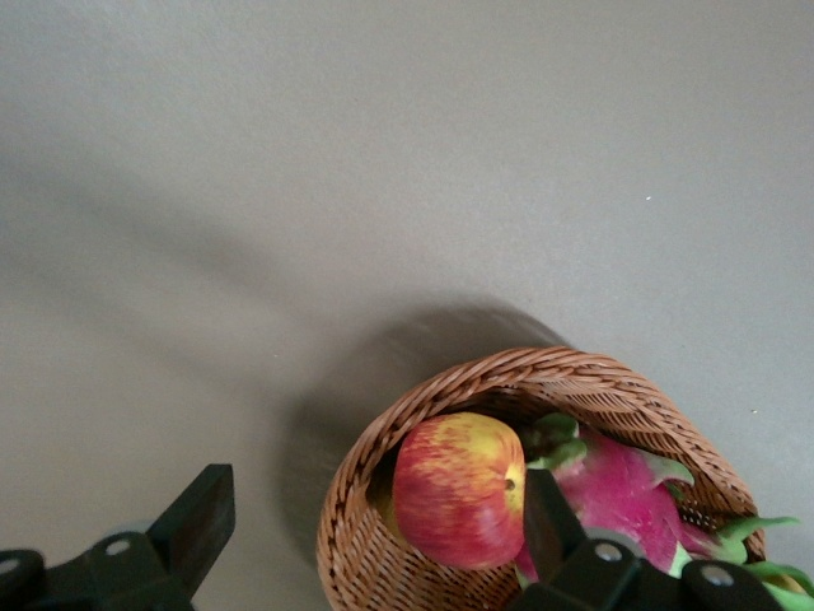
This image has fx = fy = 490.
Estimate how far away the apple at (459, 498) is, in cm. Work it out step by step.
Physical span ~ 7.2 cm
Opposite edges: (459, 413), (459, 568)
Apparent span = 568 - 413 = 155 px
Depth = focal length * physical span / apparent span = 490 * 7.2 / 155 = 22.8 cm
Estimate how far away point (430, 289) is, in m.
0.313
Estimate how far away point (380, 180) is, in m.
0.288
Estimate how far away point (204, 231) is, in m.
0.278
